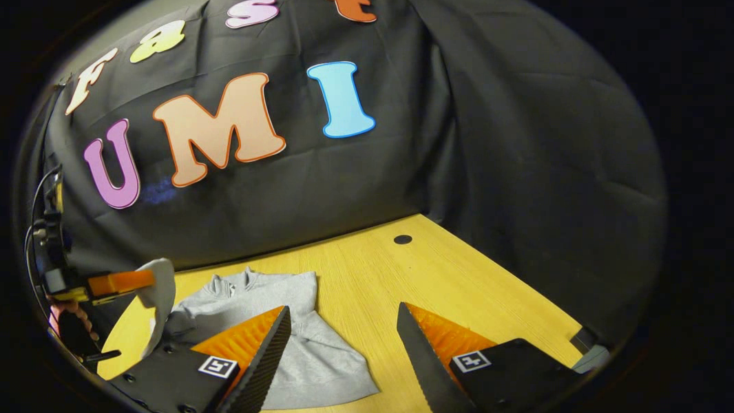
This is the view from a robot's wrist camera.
distance camera to the point at (492, 78):
0.60 m
3D distance between the point at (492, 78) and the point at (222, 143):
0.97 m
the point at (194, 131) vs the point at (436, 298) nearer:
the point at (436, 298)
the point at (226, 197) depth from viewpoint:
0.58 m
